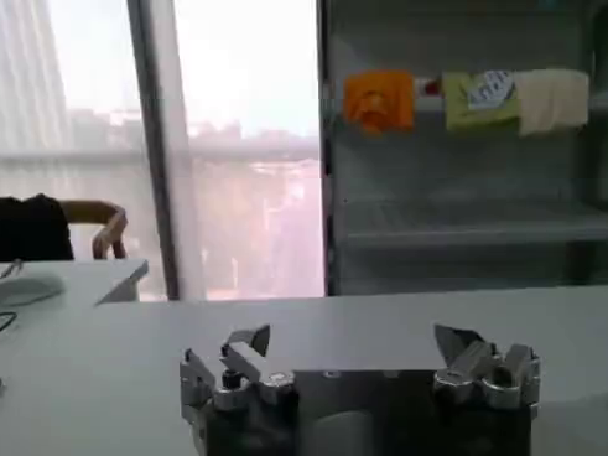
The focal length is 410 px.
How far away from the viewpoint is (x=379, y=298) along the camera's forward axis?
59.2 cm

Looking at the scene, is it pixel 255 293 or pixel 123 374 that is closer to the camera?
pixel 123 374

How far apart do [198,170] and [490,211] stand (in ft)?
3.83

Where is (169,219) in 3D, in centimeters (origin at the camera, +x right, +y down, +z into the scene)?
(-58.5, -3.4, 181.8)

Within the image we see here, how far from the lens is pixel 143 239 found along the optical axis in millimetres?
1877

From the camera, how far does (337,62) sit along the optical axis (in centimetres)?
142.6

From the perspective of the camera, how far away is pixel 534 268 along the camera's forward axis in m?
1.50

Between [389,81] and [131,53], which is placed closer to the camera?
[389,81]

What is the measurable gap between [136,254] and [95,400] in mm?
1596

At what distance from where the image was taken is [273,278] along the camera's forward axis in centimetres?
183.6

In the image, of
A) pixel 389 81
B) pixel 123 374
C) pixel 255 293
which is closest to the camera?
pixel 123 374

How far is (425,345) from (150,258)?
165.0 centimetres

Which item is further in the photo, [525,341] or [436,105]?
[436,105]

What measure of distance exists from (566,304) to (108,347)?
59.9 cm

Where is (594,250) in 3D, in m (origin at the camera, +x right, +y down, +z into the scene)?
(1.048, 0.082, 1.397)

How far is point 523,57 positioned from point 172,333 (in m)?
1.47

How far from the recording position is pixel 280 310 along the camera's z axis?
0.57 meters

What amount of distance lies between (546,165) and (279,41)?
1112 millimetres

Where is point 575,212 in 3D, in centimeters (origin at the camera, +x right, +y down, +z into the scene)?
(87.7, -5.0, 126.2)

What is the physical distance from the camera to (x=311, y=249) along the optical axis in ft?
5.86

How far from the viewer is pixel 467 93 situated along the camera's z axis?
104.2 cm

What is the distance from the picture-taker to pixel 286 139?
5.526 ft

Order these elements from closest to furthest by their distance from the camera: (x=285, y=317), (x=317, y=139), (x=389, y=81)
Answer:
(x=285, y=317) < (x=389, y=81) < (x=317, y=139)
